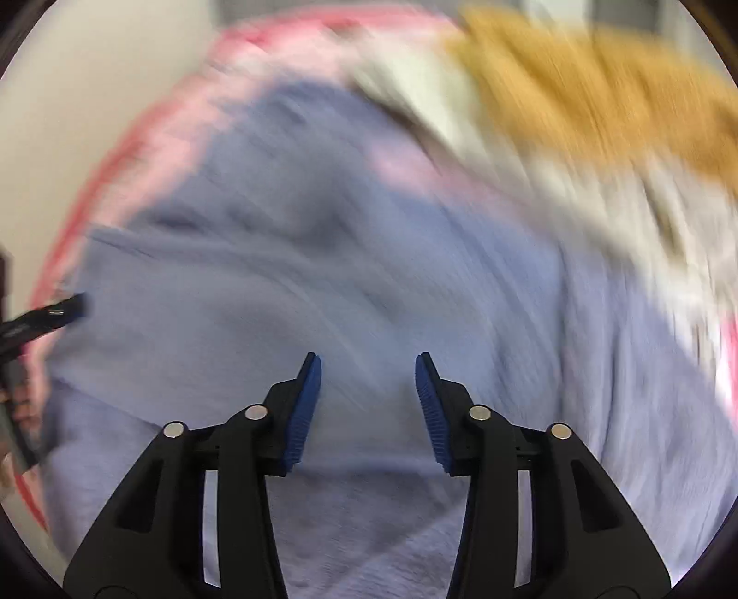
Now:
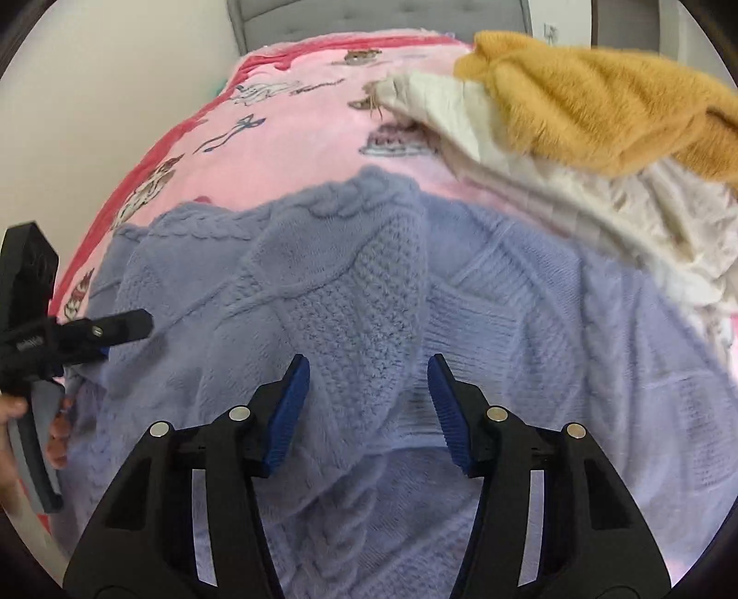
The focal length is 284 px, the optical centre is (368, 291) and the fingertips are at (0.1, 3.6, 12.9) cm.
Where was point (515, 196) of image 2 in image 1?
[497, 191]
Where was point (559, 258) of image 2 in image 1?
[539, 260]
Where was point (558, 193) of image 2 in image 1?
[542, 188]
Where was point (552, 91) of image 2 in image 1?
[544, 76]
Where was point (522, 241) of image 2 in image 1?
[503, 243]
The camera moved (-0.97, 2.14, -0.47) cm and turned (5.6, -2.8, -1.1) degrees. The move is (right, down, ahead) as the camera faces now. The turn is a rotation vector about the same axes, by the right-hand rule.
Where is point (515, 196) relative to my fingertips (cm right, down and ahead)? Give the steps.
Same point in image 1: (497, 191)
Lens distortion: noticeable, but triangulation still works here
Corrected for the turn = (497, 191) rotated by (-5.6, 2.8, 1.1) degrees = (512, 222)
Parallax in y = 222 − 196 = 26 px
Pixels from centre = 222 − 291 = -69 px
Depth = (focal length × move down − pixels from centre × move ahead) / parallax = (284 × 2.14 − (-69) × (-0.47)) / 26 = (607.76 − 32.43) / 26 = 575.33 / 26 = 22.1 cm
Right of the camera ≈ 13.3 cm
Down from the camera ≈ -8.6 cm
Offset = (right, down, depth) − fingertips = (13.3, -8.6, 22.1) − (0.1, 3.6, 12.9) = (13.2, -12.2, 9.2) cm
Would the fingertips close on that exact spot? no
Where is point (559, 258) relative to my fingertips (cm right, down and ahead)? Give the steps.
Same point in image 1: (539, 260)
Lens distortion: too large to triangulate
Depth ≈ 17.0 cm
Right of the camera ≈ 13.8 cm
Down from the camera ≈ -2.4 cm
Offset = (right, down, depth) − fingertips = (13.8, -2.4, 17.0) − (0.1, 3.6, 12.9) = (13.7, -6.0, 4.1) cm
Would the fingertips close on that exact spot? no
